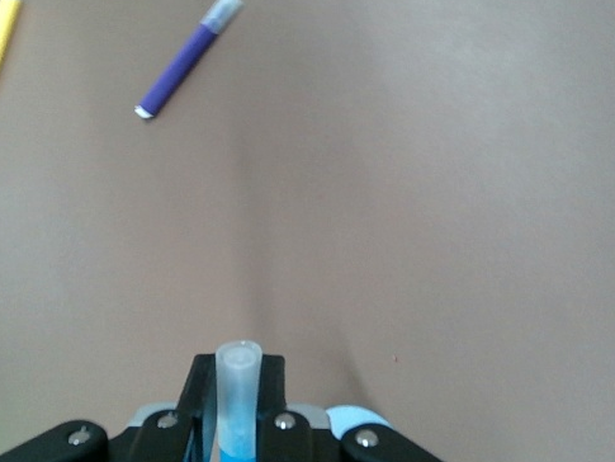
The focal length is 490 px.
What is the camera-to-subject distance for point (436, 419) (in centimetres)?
33.2

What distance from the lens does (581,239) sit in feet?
1.027

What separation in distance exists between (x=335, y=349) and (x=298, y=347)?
1.10 inches

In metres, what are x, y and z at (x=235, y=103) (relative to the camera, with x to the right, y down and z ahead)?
(-0.060, -0.106, 0.401)

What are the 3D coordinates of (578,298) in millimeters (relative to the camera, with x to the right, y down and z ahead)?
(165, 41, 311)

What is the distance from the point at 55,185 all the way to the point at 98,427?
1.342 ft

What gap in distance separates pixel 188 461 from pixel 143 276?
323 mm

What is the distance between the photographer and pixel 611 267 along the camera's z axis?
12.09 inches

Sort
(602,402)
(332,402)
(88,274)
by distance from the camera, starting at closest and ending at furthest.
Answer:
(602,402) < (332,402) < (88,274)

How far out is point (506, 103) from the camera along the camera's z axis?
33.3cm

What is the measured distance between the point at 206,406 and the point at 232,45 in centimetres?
34.3

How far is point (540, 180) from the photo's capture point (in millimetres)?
323

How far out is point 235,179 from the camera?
1.296 feet

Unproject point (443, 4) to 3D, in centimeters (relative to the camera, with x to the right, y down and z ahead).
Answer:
(9.7, -16.3, 35.2)

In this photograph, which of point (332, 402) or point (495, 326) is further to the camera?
point (332, 402)

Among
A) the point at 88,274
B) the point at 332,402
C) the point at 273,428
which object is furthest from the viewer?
the point at 88,274

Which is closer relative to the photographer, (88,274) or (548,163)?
(548,163)

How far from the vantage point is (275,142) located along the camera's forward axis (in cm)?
38.6

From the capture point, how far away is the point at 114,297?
425 millimetres

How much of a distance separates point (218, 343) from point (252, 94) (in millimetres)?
202

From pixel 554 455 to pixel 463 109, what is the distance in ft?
0.735

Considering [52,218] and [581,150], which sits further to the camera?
[52,218]

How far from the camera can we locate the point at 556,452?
0.309 m
